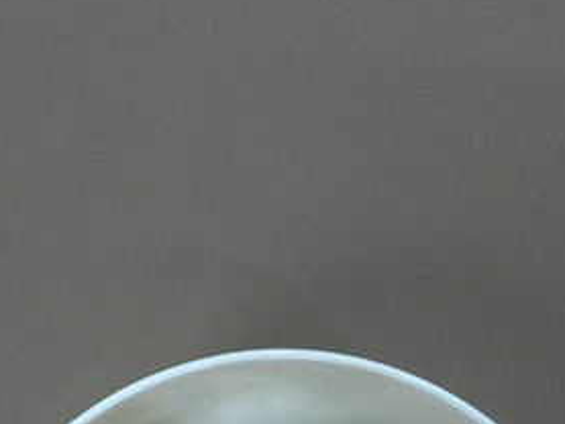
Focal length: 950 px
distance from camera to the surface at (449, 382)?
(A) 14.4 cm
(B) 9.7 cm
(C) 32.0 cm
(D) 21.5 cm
(D)
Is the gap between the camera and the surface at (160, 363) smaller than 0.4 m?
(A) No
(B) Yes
(B)
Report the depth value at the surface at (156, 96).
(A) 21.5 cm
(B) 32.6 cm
(A)
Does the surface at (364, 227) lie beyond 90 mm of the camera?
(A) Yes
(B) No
(A)
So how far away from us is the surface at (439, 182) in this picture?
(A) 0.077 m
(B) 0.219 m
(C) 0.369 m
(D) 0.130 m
(B)
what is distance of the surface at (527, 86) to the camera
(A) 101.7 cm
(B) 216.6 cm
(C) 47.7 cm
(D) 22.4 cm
(D)
